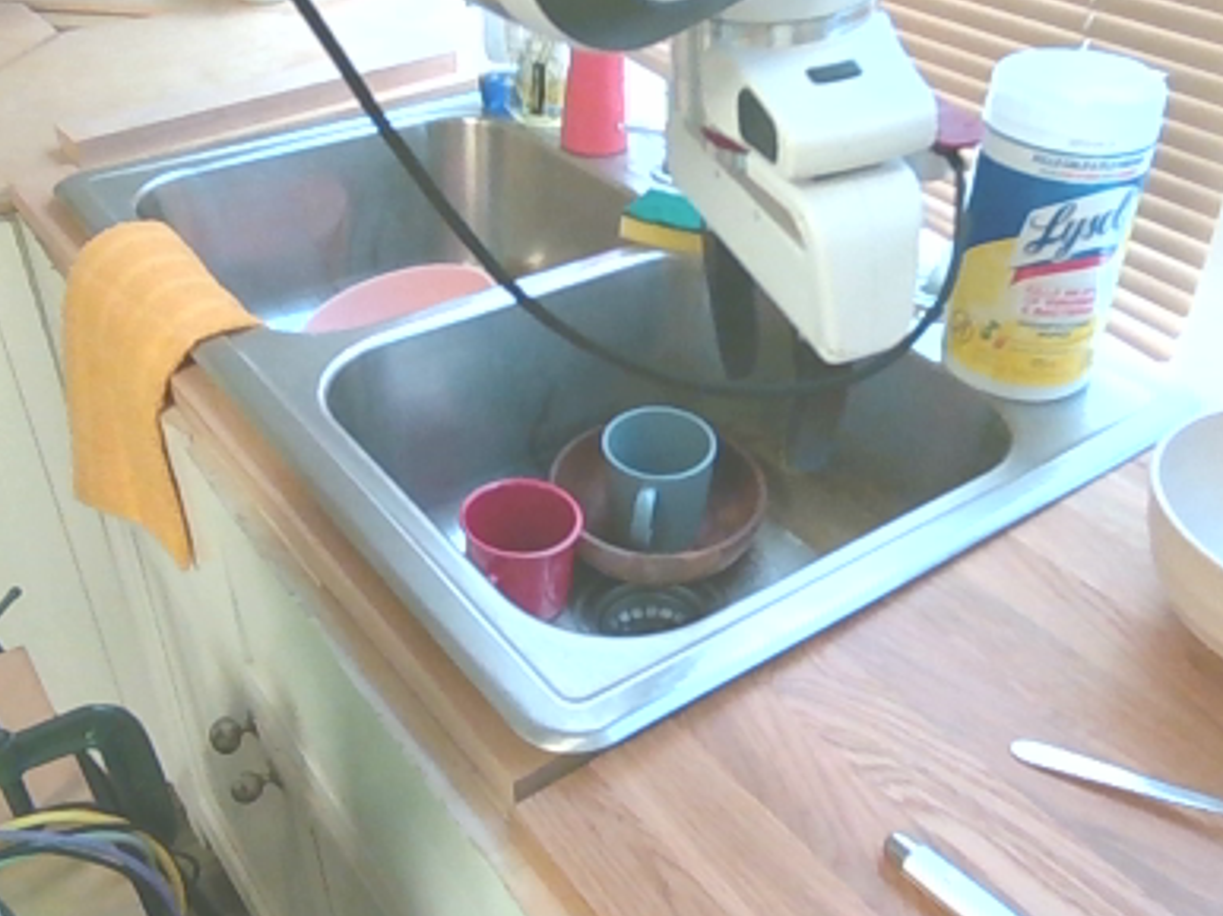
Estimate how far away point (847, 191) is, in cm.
47.3
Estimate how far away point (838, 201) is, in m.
0.47
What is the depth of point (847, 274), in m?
0.48
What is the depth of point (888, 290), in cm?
49.1
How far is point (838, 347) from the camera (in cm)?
50.4
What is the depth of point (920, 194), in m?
0.48
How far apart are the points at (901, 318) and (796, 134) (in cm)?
8.9
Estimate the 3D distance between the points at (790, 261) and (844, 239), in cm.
5.0
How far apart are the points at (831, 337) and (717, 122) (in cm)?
9.8
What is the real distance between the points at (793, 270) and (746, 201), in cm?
5.0
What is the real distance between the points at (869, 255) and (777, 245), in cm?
6.0
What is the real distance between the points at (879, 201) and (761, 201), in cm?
7.3
